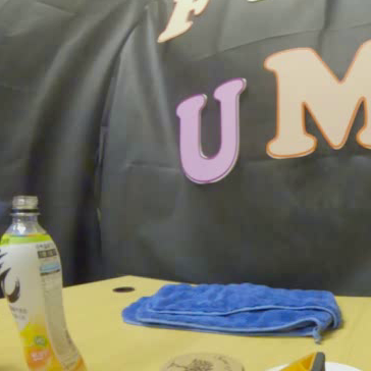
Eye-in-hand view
In camera coordinates, the point at (216,13) has a depth of 112.3 centimeters.
From where the picture was taken, the point at (86,265) is about 116.0 centimeters away.
With the point at (274,336) set to zero depth, the point at (99,314) sits at 19.6 centimeters.
